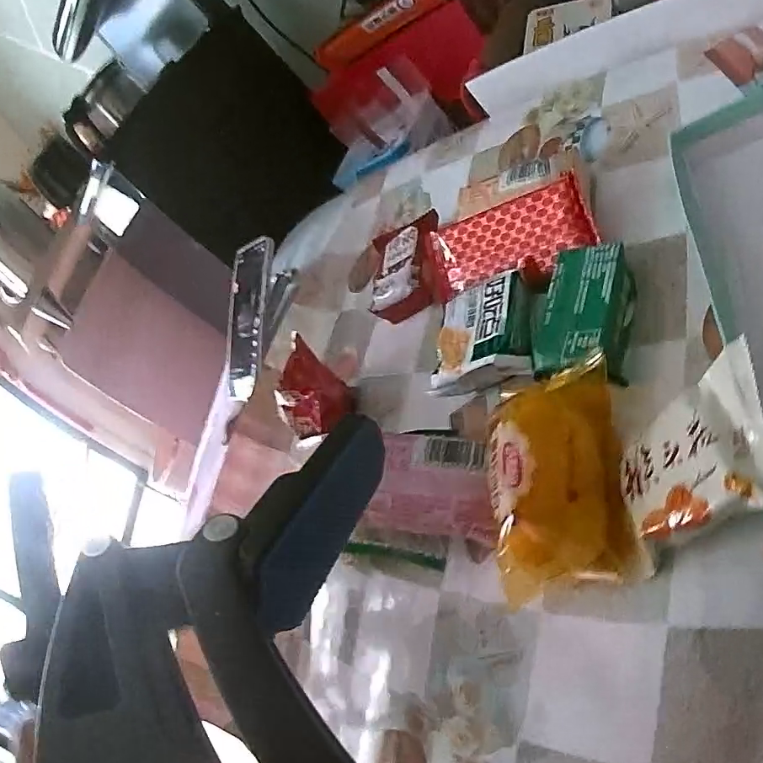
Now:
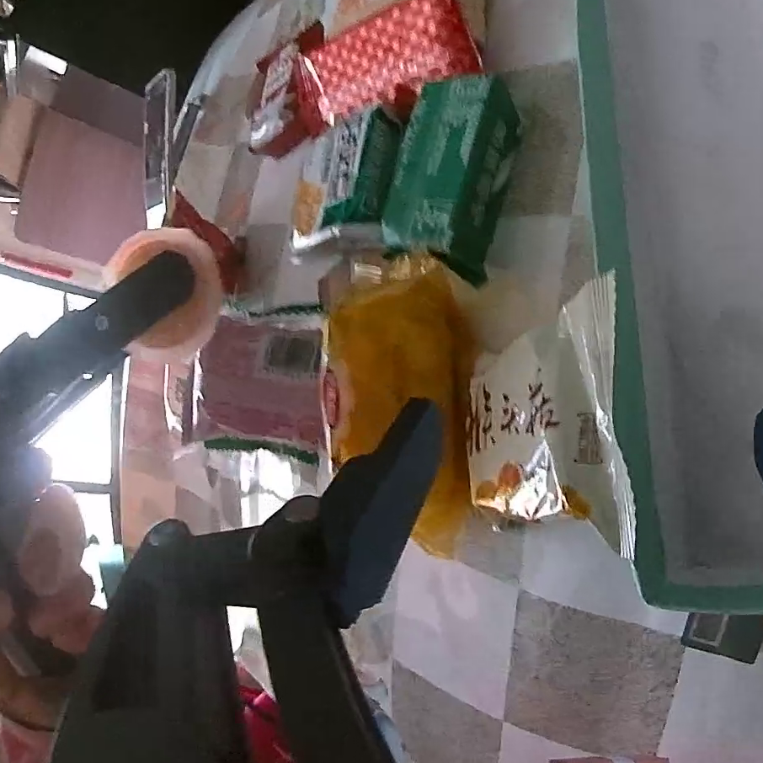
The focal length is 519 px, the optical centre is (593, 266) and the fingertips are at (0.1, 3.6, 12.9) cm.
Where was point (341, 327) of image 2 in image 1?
[518, 412]
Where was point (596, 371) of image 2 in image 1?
[740, 399]
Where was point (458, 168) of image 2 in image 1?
[601, 305]
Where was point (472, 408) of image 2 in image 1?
[630, 468]
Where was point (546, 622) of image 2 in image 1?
[695, 648]
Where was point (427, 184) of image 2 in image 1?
[575, 319]
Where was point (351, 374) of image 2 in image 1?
[531, 445]
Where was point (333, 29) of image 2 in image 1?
[464, 213]
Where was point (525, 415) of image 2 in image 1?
[686, 447]
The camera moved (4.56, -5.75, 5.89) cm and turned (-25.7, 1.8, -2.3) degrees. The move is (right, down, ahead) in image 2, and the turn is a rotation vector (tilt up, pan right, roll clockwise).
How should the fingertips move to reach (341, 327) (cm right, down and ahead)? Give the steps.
In image 1: (518, 412)
Lens distortion: too large to triangulate
Estimated depth ≈ 15.6 cm
Right of the camera ≈ -8.3 cm
Down from the camera ≈ 2.0 cm
Offset = (right, down, depth) − fingertips = (-8.3, 2.0, 15.6) − (0.1, 3.6, 12.9) = (-8.4, -1.6, 2.7) cm
Is that point where the fingertips would close? no
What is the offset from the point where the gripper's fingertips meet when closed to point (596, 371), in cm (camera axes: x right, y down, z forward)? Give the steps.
In image 1: (740, 399)
Lens distortion: small
With the camera's turn undone = (740, 399) rotated by (25.7, -1.8, 2.3) degrees = (720, 167)
Parallax in y = 167 − 371 = -204 px
Pixels from centre = 167 − 266 = -99 px
Depth = (focal length × move down − pixels from centre × move ahead) / parallax = (519 × (-5.75) − (-99) × 5.89) / (-204) = (-2984.25 − (-583.11)) / (-204) = -2401.14 / (-204) = 11.8 cm
Right of the camera = (x − centre x) × depth / focal length = (596 − 593) × 11.8 / 519 = 0.1 cm
Down from the camera = (y − centre y) × depth / focal length = (371 − 266) × 11.8 / 519 = 2.4 cm
Offset = (right, down, depth) − fingertips = (0.1, 2.4, 11.8) − (0.1, 3.6, 12.9) = (0.0, -1.2, -1.1) cm
Is that point where the fingertips would close? maybe
